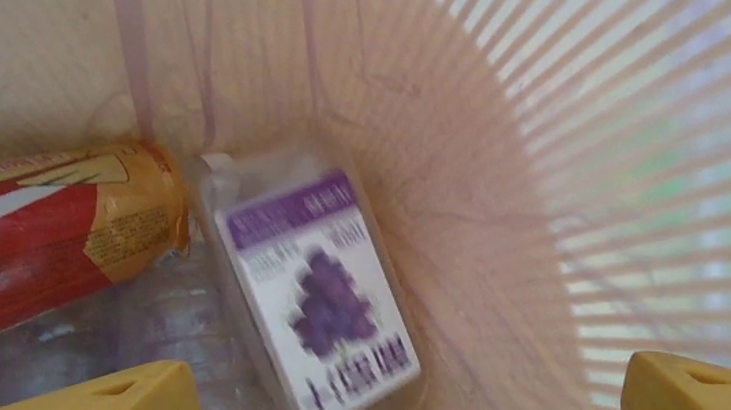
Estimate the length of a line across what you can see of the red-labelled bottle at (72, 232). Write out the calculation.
Real size ≈ 5.7 cm
Edge pixels: (59, 152), (83, 296)
Size in the image = √((83 - 59)² + (296 - 152)²) = 146 px
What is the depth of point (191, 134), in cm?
23.2
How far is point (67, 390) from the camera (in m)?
0.08
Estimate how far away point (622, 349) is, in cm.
12.7
